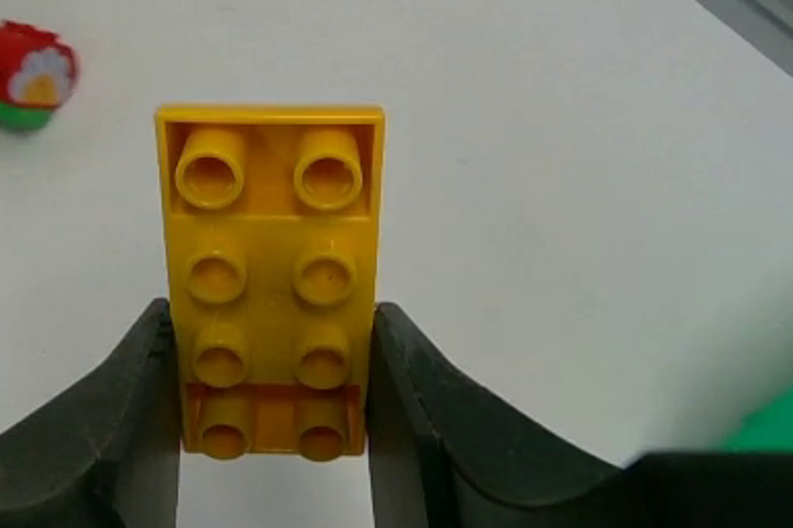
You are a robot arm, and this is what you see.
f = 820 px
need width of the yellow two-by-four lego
0.032 meters.
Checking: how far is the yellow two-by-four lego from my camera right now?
0.122 meters.
